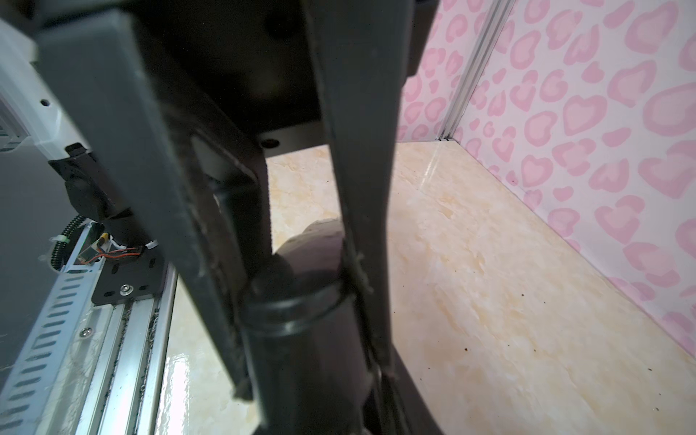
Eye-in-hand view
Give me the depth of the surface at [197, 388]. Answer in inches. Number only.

10.0

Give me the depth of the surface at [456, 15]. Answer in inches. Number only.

23.5

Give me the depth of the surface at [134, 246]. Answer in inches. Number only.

13.1

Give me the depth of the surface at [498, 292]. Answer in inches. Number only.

15.5

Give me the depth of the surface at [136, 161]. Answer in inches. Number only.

1.8

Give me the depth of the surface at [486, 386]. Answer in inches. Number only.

11.7

